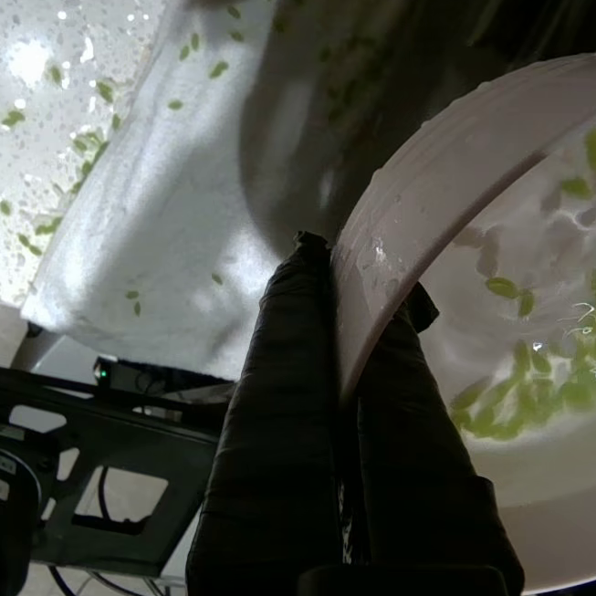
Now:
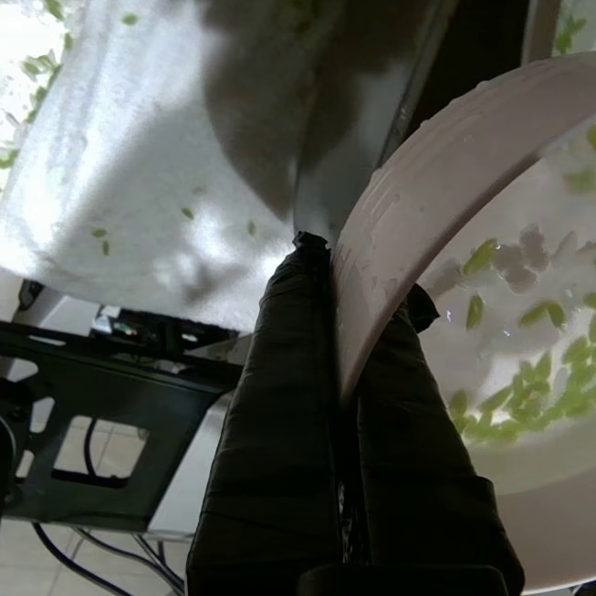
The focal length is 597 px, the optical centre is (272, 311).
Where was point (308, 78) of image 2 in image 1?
[338, 159]
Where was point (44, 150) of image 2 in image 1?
[86, 218]
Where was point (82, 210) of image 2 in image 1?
[117, 274]
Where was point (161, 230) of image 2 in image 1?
[191, 293]
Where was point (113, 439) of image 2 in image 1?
[133, 488]
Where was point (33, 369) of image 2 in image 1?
[61, 421]
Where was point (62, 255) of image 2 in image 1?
[95, 314]
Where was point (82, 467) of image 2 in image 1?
[97, 511]
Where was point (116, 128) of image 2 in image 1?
[155, 200]
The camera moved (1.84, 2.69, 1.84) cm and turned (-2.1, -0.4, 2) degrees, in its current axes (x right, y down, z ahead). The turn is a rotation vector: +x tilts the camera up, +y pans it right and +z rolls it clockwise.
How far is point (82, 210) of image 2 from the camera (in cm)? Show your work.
Same point in image 1: (117, 274)
Lens distortion: small
Corrected for the turn = (117, 274) rotated by (2.1, 0.4, -2) degrees = (119, 257)
Parallax in y = 257 − 210 = 47 px
Pixels from centre = 257 − 311 = -54 px
Depth = (focal length × move down − pixels from centre × move ahead) / parallax = (597 × 2.69 − (-54) × 1.84) / 47 = (1605.93 − (-99.36)) / 47 = 1705.29 / 47 = 36.3 cm
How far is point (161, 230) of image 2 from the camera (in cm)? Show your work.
Same point in image 1: (191, 293)
Lens distortion: small
Corrected for the turn = (191, 293) rotated by (2.1, 0.4, -2) degrees = (194, 274)
Parallax in y = 274 − 230 = 44 px
Pixels from centre = 274 − 311 = -37 px
Depth = (focal length × move down − pixels from centre × move ahead) / parallax = (597 × 2.69 − (-37) × 1.84) / 44 = (1605.93 − (-68.08)) / 44 = 1674.01 / 44 = 38.0 cm
